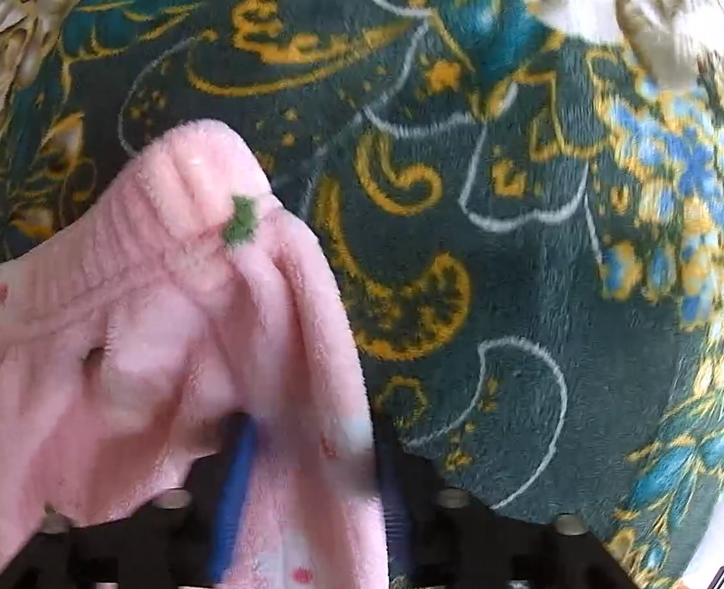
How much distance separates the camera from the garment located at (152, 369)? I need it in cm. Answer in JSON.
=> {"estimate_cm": 10.9}
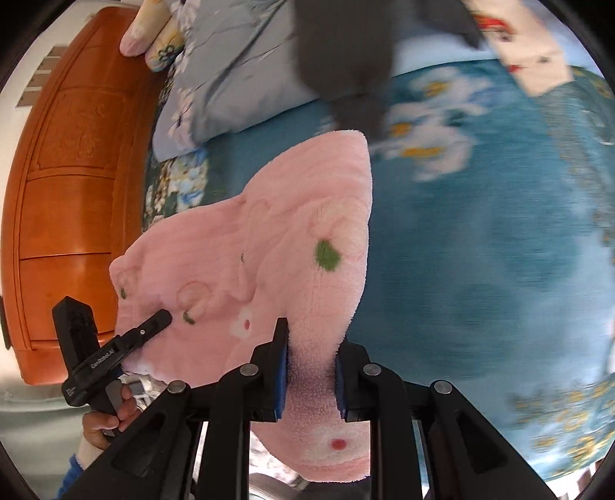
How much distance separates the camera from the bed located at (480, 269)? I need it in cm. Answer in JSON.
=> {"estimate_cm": 18.3}
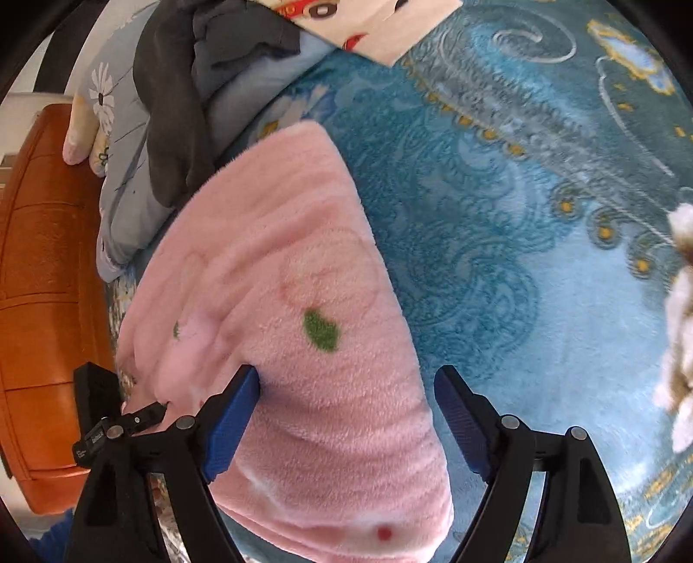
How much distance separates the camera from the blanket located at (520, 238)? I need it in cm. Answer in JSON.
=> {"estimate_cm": 9.8}
